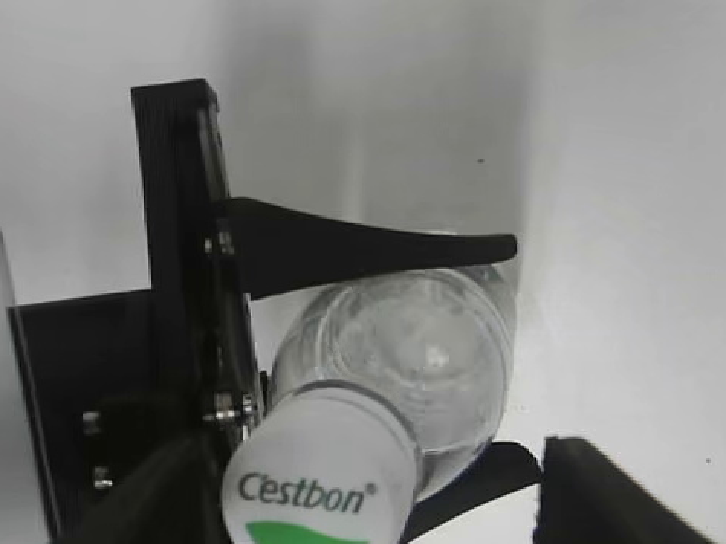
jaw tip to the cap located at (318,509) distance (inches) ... 0.3
